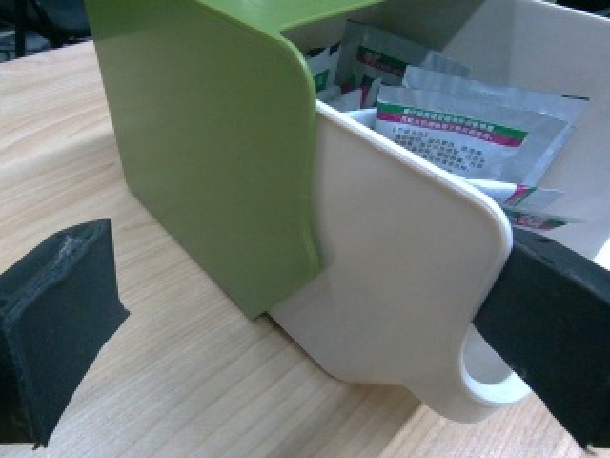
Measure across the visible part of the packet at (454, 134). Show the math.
Real size ~ 6.6 cm
Endpoints: (376, 118), (553, 156)
Apparent size = sqrt((553 - 376)**2 + (156 - 118)**2) = 181 px
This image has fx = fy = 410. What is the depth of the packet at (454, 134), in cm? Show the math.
Distance = focal length * real size / apparent size = 410 * 6.6 / 181 = 15.0 cm
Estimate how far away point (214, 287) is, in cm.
20.4
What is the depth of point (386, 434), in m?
0.159
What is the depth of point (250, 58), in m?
0.108
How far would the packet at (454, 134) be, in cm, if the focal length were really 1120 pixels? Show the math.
Distance = focal length * real size / apparent size = 1120 * 6.6 / 181 = 40.8 cm
